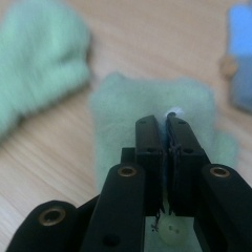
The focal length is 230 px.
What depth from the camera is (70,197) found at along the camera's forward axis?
0.436 feet

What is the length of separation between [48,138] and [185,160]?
0.104 m

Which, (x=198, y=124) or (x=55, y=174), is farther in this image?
(x=55, y=174)

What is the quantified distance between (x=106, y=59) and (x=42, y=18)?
50mm

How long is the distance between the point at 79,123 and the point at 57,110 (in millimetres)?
19

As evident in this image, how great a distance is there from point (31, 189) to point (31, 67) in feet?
0.246

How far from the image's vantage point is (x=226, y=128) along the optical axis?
0.480 feet

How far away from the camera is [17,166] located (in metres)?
0.142

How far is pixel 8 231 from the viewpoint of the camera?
0.417 ft

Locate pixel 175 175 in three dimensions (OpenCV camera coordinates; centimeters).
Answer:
(1.6, 1.6, 7.3)

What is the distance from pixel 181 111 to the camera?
99mm

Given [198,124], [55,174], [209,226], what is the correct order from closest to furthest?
[209,226]
[198,124]
[55,174]

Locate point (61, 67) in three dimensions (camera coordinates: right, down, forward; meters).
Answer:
(-0.042, -0.038, 0.151)

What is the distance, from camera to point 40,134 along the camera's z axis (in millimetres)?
150

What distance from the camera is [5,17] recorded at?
16.8 centimetres

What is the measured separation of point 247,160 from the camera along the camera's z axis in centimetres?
13.7

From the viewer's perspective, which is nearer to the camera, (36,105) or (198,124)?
(198,124)

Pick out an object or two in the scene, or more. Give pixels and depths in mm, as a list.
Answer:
- green mitten [151, 110]: 100 mm
